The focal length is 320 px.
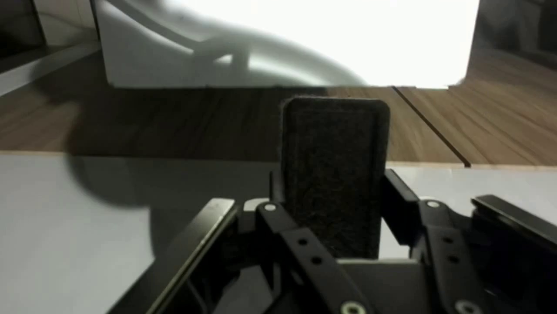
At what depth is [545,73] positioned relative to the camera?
2.897 feet

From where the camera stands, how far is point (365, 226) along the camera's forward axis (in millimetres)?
172

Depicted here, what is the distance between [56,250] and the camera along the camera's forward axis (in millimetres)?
339

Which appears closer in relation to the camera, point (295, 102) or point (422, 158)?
point (295, 102)

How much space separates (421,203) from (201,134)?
48.1cm

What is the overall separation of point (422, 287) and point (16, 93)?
0.94 m

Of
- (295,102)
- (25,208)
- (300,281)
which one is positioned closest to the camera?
(300,281)

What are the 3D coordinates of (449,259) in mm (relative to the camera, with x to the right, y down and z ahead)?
(47, 28, 87)

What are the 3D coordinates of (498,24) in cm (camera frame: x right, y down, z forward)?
(76.7, -46.5, 111.6)

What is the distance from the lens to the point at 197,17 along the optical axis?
0.27m

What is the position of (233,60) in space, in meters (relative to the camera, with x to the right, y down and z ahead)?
(-0.040, -0.085, 0.280)

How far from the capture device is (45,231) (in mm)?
361

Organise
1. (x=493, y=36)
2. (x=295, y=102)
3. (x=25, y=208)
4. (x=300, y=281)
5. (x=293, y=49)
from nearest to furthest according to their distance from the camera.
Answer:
(x=300, y=281), (x=295, y=102), (x=293, y=49), (x=25, y=208), (x=493, y=36)

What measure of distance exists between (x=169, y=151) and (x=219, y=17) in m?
0.29

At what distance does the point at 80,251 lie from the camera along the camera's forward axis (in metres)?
0.34

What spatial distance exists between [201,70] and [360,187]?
7.30 inches

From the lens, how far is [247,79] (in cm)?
28.6

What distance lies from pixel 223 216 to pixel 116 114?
60.9 centimetres

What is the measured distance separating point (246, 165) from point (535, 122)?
555 millimetres

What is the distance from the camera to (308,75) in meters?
0.28

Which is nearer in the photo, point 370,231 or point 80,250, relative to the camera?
point 370,231

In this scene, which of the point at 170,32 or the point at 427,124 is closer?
the point at 170,32

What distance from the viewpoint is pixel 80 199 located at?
40.8cm
